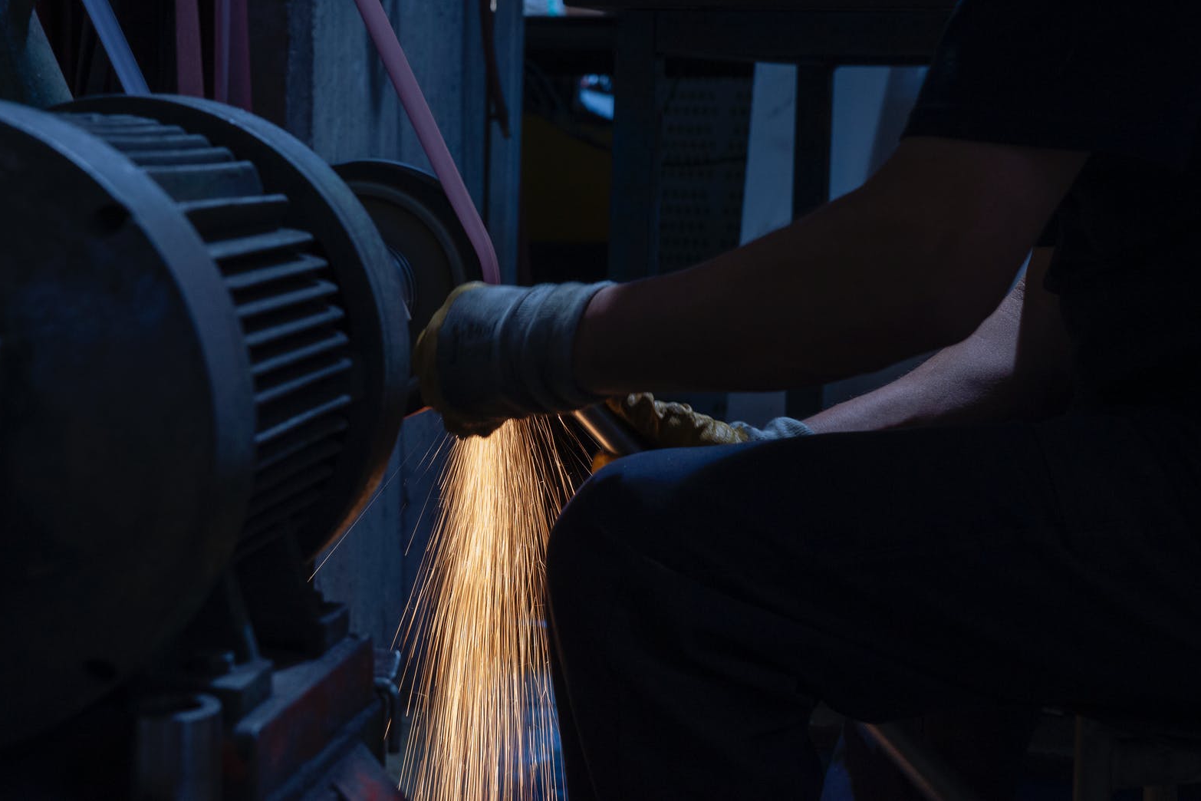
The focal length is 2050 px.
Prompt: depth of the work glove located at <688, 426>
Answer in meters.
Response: 1.91m, roughly.

